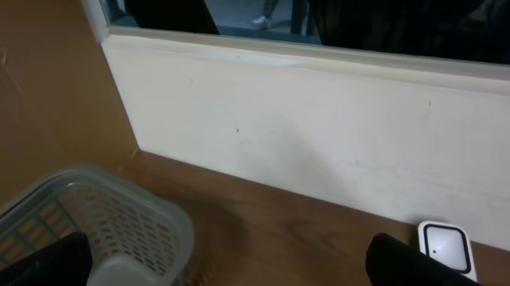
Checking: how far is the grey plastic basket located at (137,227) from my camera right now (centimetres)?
The depth is 50.4 centimetres.
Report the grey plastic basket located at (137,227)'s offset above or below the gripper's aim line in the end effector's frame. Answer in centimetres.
Move the gripper 27.6 centimetres down.
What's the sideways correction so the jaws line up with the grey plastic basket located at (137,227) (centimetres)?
From here, 15.4 centimetres left.
